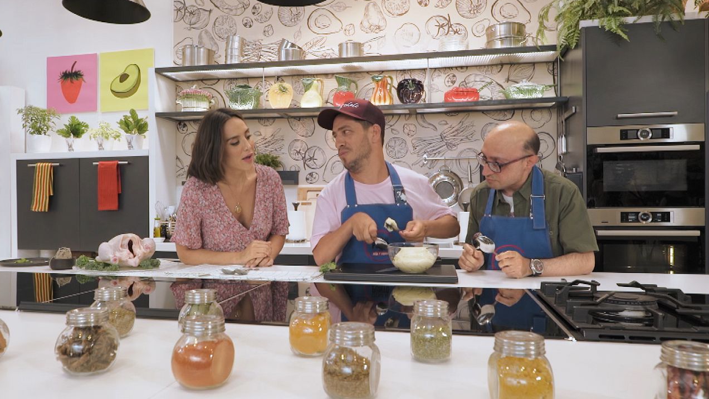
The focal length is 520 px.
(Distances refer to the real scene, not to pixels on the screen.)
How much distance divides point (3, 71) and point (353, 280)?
16.2 ft

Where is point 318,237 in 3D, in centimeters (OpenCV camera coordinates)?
(-19, 19, 266)

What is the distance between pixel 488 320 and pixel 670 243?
273 centimetres

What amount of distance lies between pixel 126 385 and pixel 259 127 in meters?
3.85

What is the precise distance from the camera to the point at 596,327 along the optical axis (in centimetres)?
115

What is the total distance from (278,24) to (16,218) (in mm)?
2883

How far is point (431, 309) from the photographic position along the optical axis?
101cm

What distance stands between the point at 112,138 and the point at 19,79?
1.28 m

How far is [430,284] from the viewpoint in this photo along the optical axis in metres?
1.77

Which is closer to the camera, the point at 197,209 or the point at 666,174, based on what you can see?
the point at 197,209

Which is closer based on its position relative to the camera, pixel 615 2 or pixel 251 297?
pixel 251 297

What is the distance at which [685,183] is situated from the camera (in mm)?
3380

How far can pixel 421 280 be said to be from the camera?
1.78 m

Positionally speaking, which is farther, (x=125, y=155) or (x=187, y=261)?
(x=125, y=155)

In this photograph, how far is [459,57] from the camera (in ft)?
13.0

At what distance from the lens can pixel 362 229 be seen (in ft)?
7.46

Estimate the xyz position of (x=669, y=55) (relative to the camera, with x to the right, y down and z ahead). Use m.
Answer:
(1.99, -0.91, 3.36)

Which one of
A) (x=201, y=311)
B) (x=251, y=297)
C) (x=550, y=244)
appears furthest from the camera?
(x=550, y=244)

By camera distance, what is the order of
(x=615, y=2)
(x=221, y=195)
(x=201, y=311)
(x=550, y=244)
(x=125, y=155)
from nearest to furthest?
(x=201, y=311) → (x=550, y=244) → (x=221, y=195) → (x=615, y=2) → (x=125, y=155)

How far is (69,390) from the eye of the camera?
86 centimetres

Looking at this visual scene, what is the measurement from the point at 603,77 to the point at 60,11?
15.8 ft

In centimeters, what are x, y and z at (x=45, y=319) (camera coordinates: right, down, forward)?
(-81, 31, 135)

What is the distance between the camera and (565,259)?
2048 millimetres
